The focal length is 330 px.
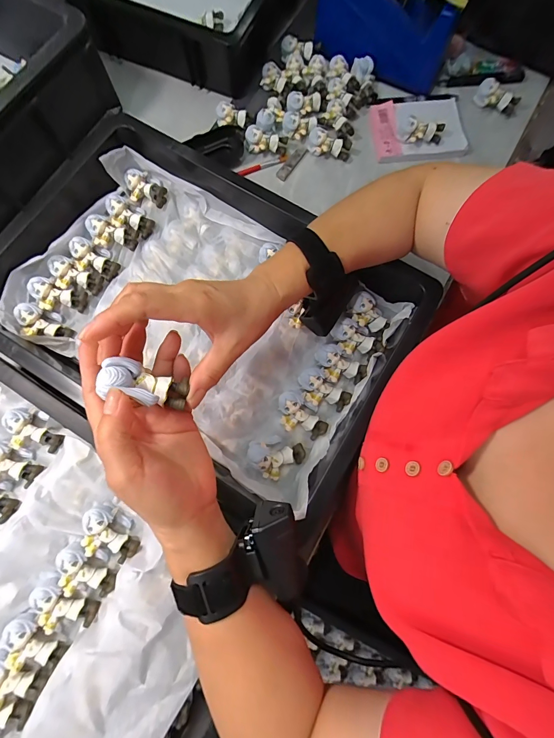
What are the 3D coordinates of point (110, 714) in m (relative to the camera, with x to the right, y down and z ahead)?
(-0.149, 0.309, 0.294)

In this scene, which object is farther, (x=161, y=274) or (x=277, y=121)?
(x=277, y=121)

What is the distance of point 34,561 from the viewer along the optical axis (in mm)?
320

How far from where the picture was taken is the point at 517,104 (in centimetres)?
47.8

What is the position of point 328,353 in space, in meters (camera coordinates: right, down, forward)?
(0.059, -0.018, 0.375)

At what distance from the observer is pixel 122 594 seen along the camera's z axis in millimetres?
308

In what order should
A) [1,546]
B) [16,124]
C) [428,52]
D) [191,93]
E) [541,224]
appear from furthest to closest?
1. [191,93]
2. [428,52]
3. [16,124]
4. [1,546]
5. [541,224]

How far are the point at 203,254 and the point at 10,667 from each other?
466 millimetres

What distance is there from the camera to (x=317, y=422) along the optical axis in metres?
0.366

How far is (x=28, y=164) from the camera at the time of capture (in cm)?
42.5

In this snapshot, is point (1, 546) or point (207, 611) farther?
point (1, 546)

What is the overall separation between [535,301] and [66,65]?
57.1cm

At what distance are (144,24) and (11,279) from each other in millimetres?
386

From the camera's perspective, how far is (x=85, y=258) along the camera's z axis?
40.5cm

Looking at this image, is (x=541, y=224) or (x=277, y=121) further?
(x=277, y=121)

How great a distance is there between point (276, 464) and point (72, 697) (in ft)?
0.873

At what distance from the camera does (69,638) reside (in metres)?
0.324

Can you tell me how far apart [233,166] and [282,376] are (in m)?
0.345

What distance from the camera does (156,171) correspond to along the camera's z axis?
1.409ft

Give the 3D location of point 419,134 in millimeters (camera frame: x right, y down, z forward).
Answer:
(197, -324, 453)

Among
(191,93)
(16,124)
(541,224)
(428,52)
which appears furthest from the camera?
(191,93)

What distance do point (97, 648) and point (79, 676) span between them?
0.027 meters

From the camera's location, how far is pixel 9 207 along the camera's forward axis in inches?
16.83
